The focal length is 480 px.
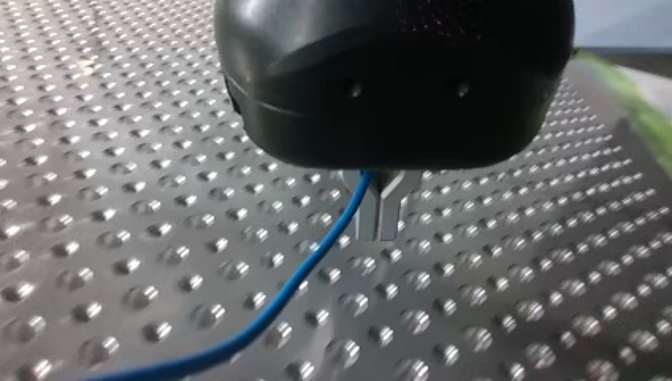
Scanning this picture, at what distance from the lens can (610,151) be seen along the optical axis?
320 mm

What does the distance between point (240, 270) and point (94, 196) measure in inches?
2.50

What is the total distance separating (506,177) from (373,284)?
0.127m

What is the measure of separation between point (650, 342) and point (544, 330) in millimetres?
40

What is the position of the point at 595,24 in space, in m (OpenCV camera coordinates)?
(0.353, -0.252, 0.673)

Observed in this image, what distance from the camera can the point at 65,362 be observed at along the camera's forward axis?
0.383 ft

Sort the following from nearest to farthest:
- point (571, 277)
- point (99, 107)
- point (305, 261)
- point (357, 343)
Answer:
point (357, 343) → point (305, 261) → point (571, 277) → point (99, 107)

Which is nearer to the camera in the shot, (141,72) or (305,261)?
(305,261)

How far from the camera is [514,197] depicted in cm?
23.6

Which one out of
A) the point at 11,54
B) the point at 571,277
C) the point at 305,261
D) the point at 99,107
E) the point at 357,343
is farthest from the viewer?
the point at 11,54

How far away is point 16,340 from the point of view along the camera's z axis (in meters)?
0.119

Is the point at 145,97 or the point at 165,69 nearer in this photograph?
the point at 145,97

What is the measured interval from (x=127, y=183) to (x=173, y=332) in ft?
0.255

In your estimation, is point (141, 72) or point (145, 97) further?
point (141, 72)

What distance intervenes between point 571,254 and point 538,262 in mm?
20

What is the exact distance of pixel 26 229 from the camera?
152 millimetres

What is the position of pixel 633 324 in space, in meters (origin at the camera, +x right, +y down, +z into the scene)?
(0.104, 0.042, 0.172)

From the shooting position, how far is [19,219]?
0.155m

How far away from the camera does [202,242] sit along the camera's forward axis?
16.3cm

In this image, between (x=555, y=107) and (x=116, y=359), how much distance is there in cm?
36.4

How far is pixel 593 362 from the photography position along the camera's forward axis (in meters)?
0.152

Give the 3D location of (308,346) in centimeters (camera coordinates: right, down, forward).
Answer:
(-0.9, 3.9, 13.5)

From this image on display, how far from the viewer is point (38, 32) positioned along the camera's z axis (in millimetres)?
303
